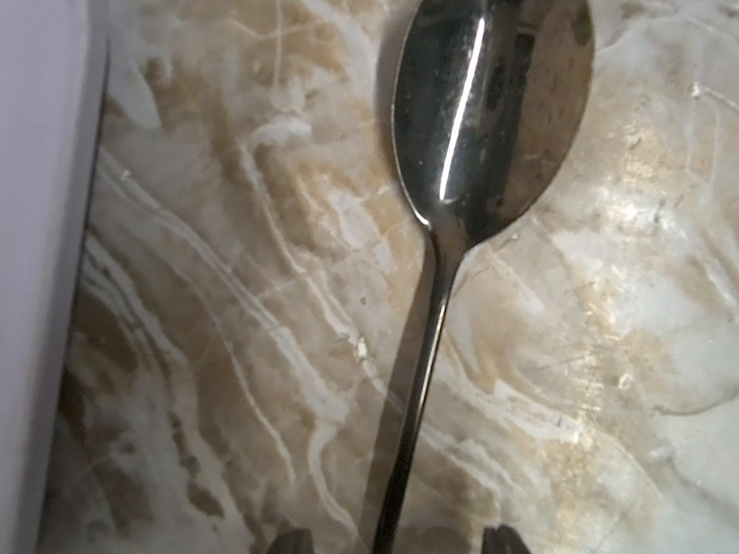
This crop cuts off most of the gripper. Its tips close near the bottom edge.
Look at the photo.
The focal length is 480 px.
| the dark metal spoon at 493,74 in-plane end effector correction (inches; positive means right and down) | [+1, -3] |
